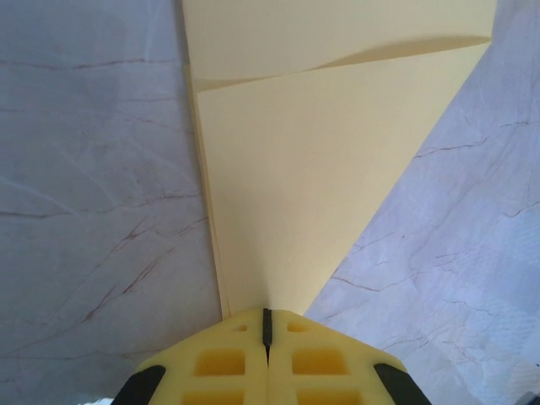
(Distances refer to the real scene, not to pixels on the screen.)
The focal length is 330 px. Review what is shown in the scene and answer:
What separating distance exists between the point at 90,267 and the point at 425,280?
0.431 feet

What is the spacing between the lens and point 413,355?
6.32 inches

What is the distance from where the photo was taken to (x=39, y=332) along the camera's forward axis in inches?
2.44

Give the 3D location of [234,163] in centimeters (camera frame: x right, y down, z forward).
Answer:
(-0.7, -0.9, 7.3)

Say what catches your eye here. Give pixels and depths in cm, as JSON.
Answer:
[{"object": "paper", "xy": [312, 160], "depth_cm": 8.5}]

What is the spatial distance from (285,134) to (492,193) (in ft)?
0.41

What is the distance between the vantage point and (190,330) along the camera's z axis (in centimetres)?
8.2

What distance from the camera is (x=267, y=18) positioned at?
0.07m

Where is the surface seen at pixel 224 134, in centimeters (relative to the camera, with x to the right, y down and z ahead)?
(-0.8, -1.4, 6.9)

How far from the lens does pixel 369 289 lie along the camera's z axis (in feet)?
0.40

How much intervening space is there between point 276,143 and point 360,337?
9.0 cm

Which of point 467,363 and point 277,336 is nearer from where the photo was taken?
point 277,336

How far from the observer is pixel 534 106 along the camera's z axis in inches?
5.82

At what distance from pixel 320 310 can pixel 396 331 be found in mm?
56

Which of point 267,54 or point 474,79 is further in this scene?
point 474,79

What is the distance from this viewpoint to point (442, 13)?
0.10m

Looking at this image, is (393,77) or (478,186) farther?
(478,186)

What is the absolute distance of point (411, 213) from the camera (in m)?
0.12
